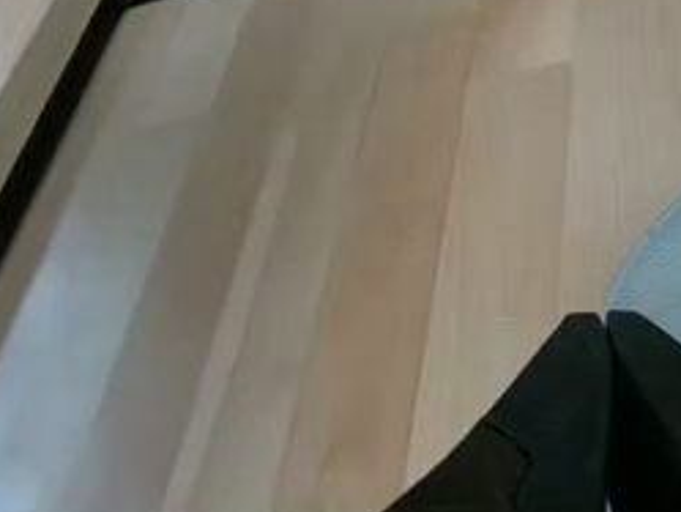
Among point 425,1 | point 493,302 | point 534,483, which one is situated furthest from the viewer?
point 425,1

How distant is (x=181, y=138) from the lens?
1.510 feet

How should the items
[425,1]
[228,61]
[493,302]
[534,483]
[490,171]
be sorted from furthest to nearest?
[228,61]
[425,1]
[490,171]
[493,302]
[534,483]

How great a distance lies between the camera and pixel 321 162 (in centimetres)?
39.6

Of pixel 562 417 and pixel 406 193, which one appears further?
pixel 406 193

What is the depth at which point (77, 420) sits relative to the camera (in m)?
0.384

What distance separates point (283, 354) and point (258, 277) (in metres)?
0.043

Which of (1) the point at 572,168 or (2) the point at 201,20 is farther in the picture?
(2) the point at 201,20

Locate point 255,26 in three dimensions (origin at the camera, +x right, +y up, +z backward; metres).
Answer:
(-0.044, 0.123, -0.486)

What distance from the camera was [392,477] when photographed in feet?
0.951

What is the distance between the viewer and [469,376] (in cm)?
29.5

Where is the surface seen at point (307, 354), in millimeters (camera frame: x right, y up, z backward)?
(-10, -36, -338)

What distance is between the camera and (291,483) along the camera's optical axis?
0.311m

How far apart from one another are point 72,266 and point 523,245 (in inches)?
9.00

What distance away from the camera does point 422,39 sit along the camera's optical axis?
0.408 m

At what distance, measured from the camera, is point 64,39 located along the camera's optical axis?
0.249 m

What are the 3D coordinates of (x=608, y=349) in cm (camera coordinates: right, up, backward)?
(2.7, -1.0, -8.8)

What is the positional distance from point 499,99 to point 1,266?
0.263m

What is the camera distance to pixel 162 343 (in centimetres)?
38.4

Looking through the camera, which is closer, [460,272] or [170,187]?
[460,272]

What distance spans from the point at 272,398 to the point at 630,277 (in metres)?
0.143

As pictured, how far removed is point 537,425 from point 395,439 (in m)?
0.230

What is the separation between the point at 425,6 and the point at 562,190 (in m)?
0.148
